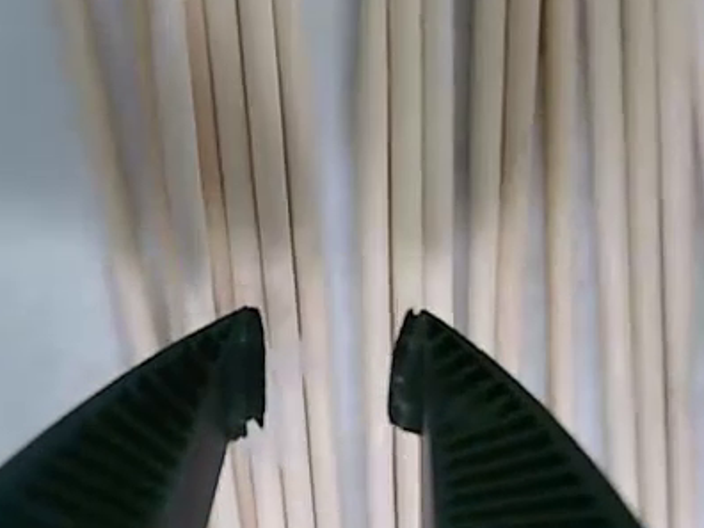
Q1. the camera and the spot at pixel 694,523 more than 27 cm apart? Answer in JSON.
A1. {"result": false}

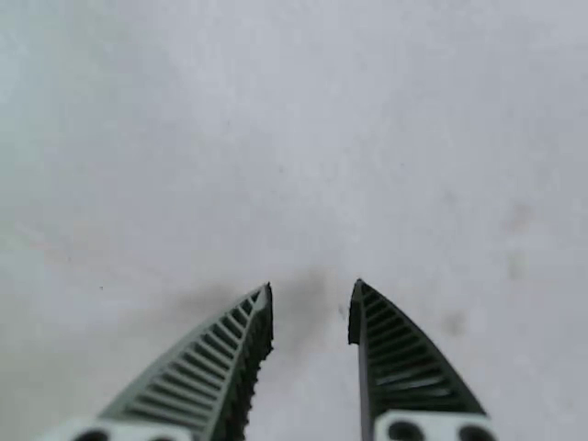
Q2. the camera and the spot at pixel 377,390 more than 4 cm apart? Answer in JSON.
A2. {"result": true}

